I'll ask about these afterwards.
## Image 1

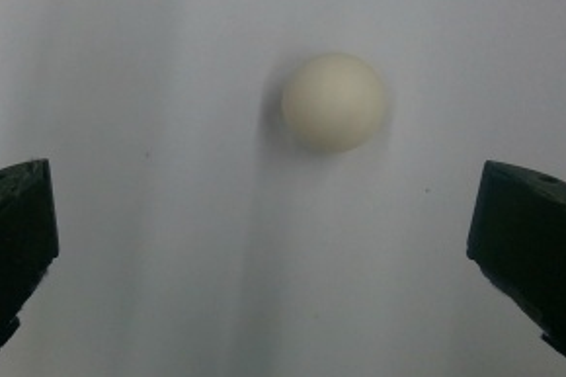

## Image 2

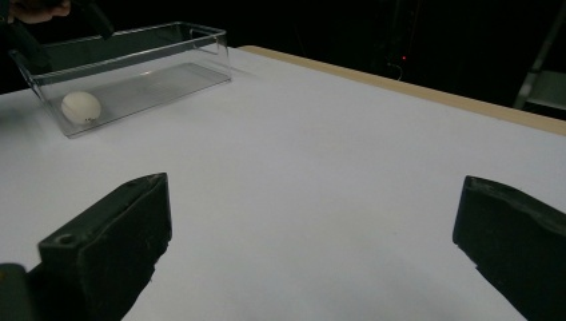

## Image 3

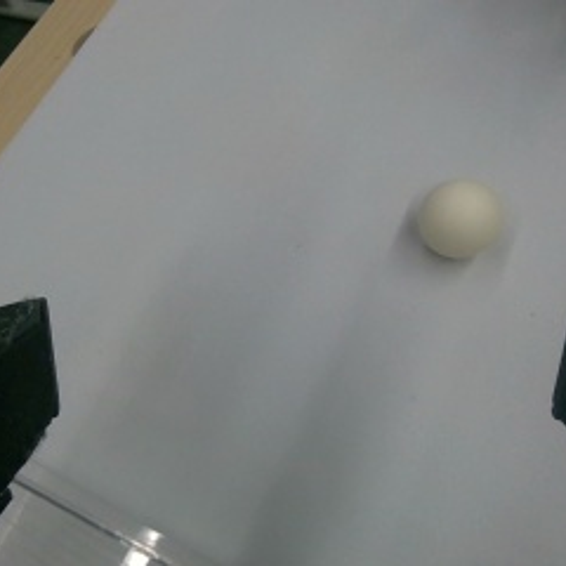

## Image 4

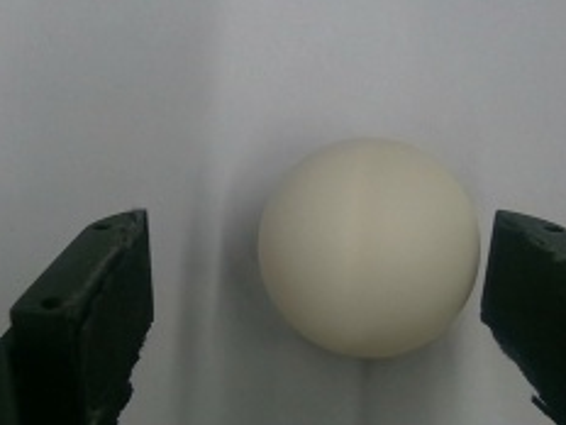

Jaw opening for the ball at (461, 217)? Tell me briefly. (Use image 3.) About 39 millimetres.
